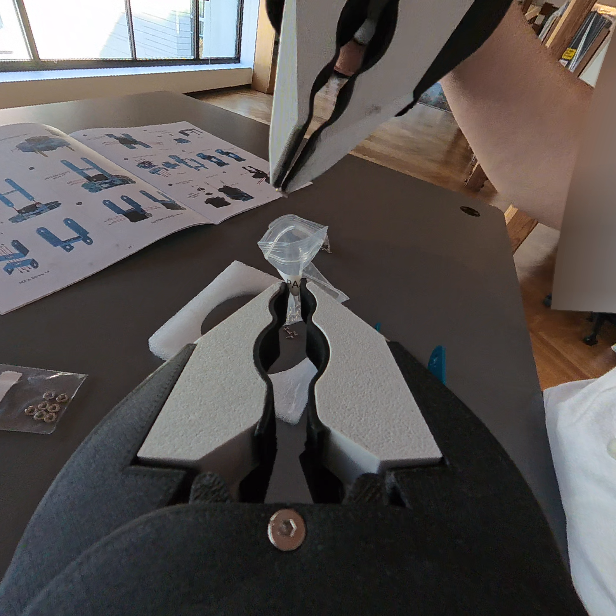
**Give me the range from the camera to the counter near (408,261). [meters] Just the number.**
0.390

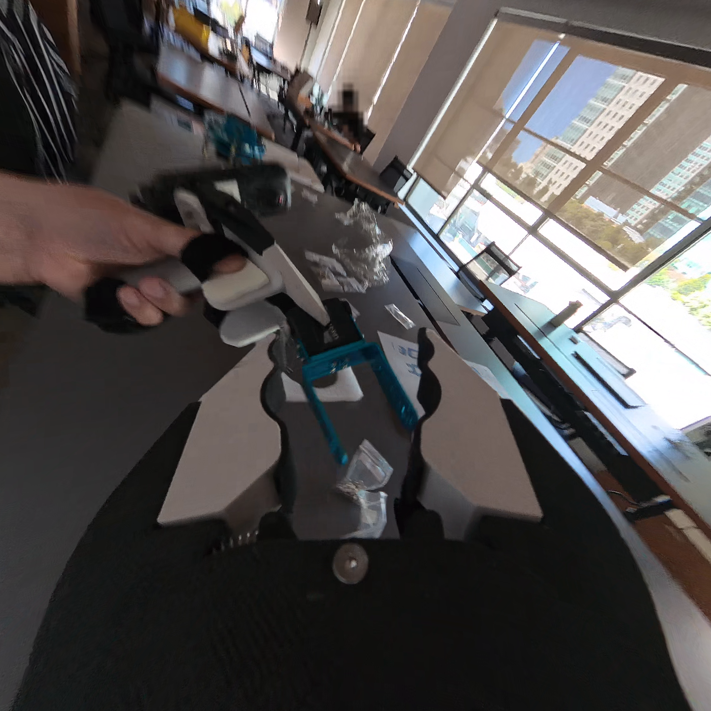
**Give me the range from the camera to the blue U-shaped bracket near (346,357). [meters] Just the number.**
0.201

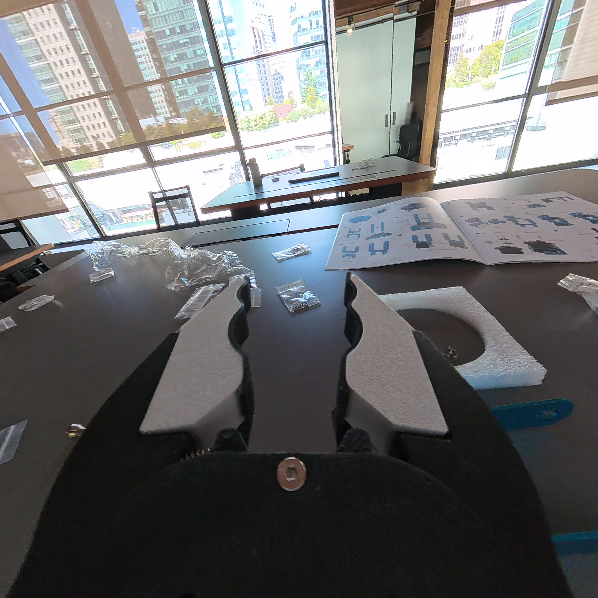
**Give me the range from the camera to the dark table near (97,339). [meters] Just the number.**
0.314

